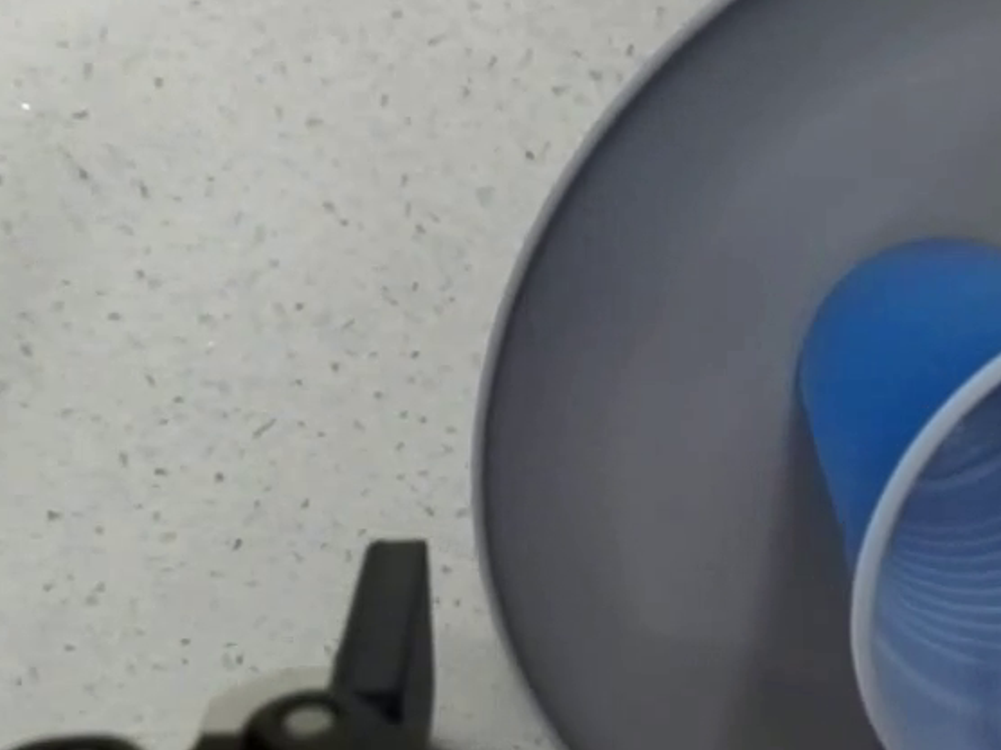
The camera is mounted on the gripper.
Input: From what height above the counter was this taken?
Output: The camera is 11.2 inches above the counter.
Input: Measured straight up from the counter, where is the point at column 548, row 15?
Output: Relative to the counter, the height of the point at column 548, row 15 is 0.0 inches.
